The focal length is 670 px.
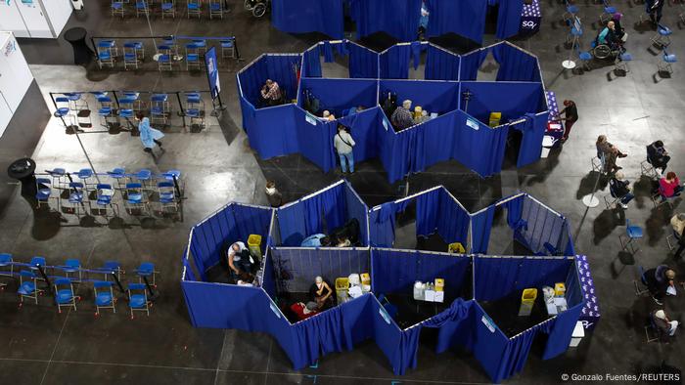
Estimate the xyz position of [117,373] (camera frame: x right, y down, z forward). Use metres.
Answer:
(-4.73, 3.82, 14.09)

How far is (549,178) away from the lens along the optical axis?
695 inches

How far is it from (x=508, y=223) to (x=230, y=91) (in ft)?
32.0

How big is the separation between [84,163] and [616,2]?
18450 mm

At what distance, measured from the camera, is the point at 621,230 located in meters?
16.3

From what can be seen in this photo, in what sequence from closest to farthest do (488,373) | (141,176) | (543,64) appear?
(488,373)
(141,176)
(543,64)

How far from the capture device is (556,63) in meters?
21.2

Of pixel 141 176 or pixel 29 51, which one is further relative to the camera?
pixel 29 51

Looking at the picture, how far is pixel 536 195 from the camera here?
56.6ft

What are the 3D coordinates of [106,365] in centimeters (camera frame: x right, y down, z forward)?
(-503, 370, 1424)

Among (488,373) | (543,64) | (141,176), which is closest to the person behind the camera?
(488,373)

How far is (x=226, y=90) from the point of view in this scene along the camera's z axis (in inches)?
819

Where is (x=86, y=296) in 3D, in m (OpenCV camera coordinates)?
(-5.92, 2.41, 15.48)

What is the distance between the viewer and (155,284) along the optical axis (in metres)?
15.6

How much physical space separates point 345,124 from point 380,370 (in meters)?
6.42

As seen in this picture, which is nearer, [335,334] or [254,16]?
[335,334]

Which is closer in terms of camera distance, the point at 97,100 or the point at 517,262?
the point at 517,262

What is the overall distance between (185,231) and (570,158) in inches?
409

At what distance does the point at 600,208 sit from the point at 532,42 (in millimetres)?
7456

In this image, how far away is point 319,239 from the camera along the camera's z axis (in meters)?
15.2

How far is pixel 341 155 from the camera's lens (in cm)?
1750

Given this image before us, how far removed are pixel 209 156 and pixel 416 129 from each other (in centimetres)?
593

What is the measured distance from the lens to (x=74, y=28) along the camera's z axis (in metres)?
21.8
